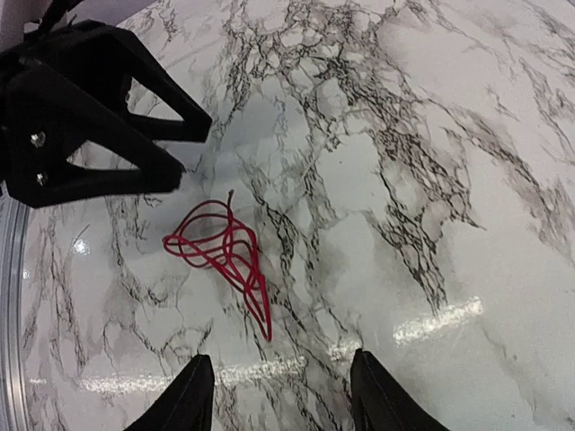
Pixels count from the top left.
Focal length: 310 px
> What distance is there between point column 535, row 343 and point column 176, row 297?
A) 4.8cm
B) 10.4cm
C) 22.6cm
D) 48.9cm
C
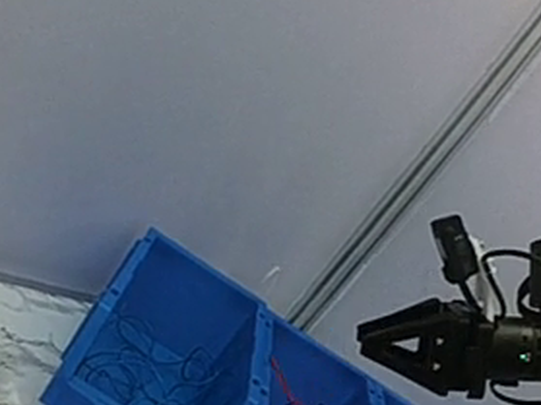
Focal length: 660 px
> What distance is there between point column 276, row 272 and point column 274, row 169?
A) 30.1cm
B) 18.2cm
B
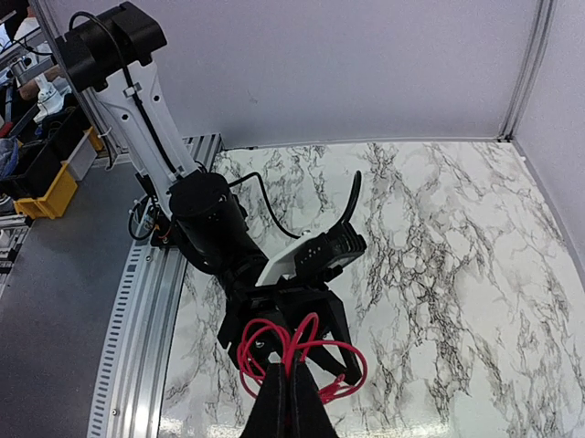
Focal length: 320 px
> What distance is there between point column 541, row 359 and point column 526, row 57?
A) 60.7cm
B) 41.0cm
A
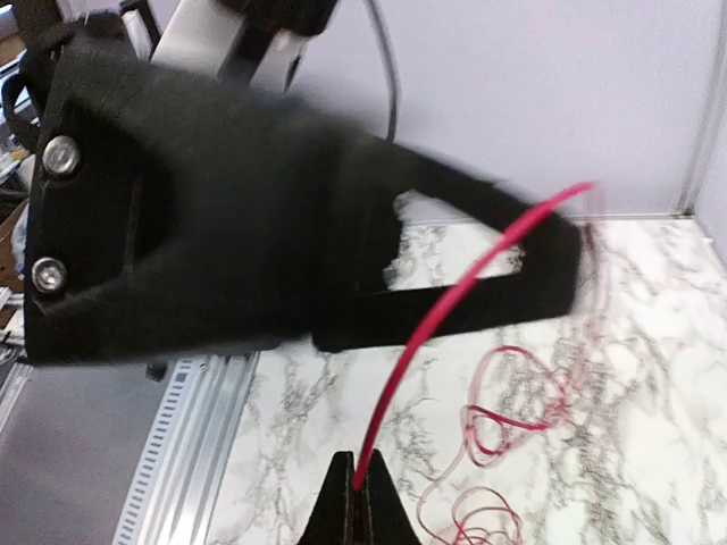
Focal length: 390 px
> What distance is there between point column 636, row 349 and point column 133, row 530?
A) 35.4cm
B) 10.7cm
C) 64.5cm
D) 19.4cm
C
